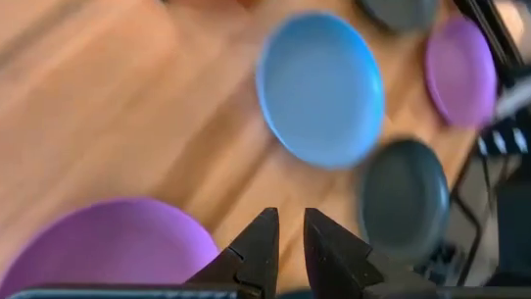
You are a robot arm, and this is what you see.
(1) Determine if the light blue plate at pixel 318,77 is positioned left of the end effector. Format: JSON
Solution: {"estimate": false}
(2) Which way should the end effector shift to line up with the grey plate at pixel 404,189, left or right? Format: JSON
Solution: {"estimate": "right"}
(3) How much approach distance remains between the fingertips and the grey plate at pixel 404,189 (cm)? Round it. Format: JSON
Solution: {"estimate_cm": 37}
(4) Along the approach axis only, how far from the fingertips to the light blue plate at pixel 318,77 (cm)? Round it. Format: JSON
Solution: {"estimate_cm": 35}
